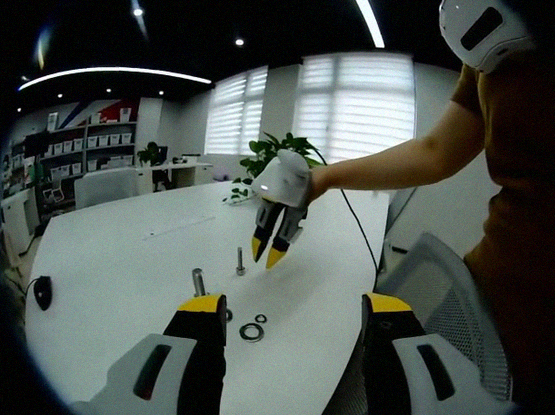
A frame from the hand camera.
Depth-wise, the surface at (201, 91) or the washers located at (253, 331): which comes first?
washers located at (253, 331)
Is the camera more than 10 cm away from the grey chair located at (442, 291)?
Yes
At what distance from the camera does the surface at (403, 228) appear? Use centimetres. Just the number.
196
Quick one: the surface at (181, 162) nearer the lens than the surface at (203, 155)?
Yes
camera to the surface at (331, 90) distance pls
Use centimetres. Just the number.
227
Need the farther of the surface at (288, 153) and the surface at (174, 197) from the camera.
surface at (174, 197)
